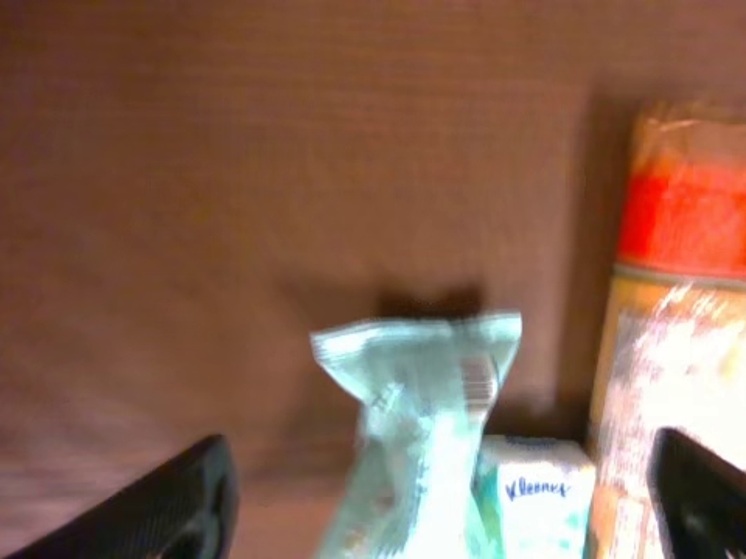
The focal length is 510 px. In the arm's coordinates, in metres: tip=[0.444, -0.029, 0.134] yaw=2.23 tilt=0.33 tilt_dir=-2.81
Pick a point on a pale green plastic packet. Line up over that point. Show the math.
Pale green plastic packet: pixel (421, 370)
Going straight down, the gripper lands at: (414, 320)
Offset right in the picture ≈ 0.002 m
Offset up in the picture ≈ -0.018 m
Picture right, in the arm's axes = (cos(yaw), sin(yaw)) = (cos(2.23), sin(2.23)) = (-0.612, 0.790)
Picture up, in the arm's axes = (-sin(yaw), cos(yaw)) = (-0.790, -0.612)
Move = offset right × picture right + offset up × picture up = 0.002 × (-0.612, 0.790) + (-0.018) × (-0.790, -0.612) = (0.013, 0.013) m
Goal = tip + move = (0.444, -0.029) + (0.013, 0.013) = (0.457, -0.016) m
Distance to move = √(0.013² + 0.013²) = 0.018 m
Lined up already (within 0.02 m)? 0.018 < 0.02, so yes
